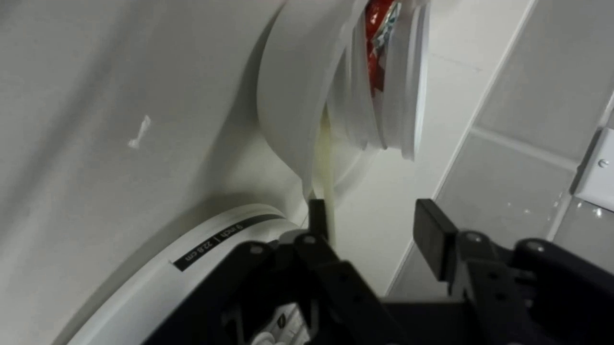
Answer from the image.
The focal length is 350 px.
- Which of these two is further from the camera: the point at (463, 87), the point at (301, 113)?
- the point at (463, 87)
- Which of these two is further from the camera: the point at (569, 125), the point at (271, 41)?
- the point at (569, 125)
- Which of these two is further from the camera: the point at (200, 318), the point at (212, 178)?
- the point at (212, 178)
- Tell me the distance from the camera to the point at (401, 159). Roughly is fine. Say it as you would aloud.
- fourteen inches
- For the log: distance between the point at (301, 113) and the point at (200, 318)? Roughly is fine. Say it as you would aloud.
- four inches
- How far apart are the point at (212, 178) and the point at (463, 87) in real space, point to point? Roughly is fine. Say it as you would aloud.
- eleven inches
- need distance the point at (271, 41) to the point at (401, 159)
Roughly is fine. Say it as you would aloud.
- nine inches
